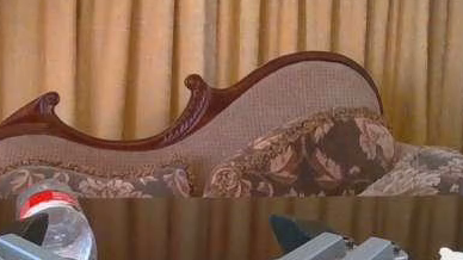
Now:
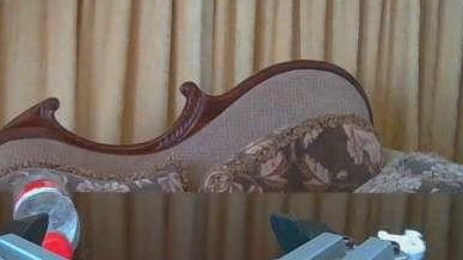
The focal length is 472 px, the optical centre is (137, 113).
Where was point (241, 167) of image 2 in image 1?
[250, 163]
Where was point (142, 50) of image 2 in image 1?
[144, 42]
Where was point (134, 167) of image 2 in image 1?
[138, 164]
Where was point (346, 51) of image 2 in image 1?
[354, 43]
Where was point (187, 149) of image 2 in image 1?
[193, 145]
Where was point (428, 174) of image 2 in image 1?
[446, 169]
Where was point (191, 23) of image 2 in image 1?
[194, 14]
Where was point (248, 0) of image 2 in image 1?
out of view
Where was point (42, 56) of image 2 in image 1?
[40, 49]
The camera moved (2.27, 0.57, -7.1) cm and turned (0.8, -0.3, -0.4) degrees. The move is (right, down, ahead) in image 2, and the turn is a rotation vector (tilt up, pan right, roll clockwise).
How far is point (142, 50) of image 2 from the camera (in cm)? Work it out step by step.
Match in image 1: (144, 42)
Lens distortion: small
With the camera's turn undone = (144, 42) rotated by (-0.8, 0.3, 0.4) degrees = (147, 49)
Shift in x = 147 - 142 = 5 px, too small to triangulate
Depth by eye: about 241.6 cm
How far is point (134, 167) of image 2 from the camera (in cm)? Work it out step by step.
Match in image 1: (138, 164)
Lens distortion: small
With the camera's turn undone = (138, 164) rotated by (-0.8, 0.3, 0.4) degrees = (140, 171)
Shift in x = 140 - 134 = 6 px, too small to triangulate
Depth by eye: about 179.7 cm
